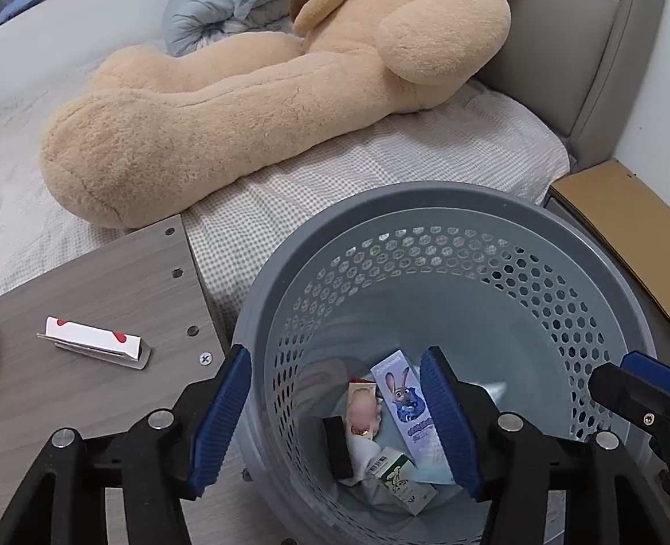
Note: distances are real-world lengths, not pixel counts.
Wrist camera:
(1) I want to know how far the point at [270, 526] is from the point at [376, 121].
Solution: 55 cm.
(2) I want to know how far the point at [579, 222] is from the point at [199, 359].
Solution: 64 cm.
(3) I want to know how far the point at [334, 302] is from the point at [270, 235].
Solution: 17 cm.
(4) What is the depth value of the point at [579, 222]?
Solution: 52 cm.
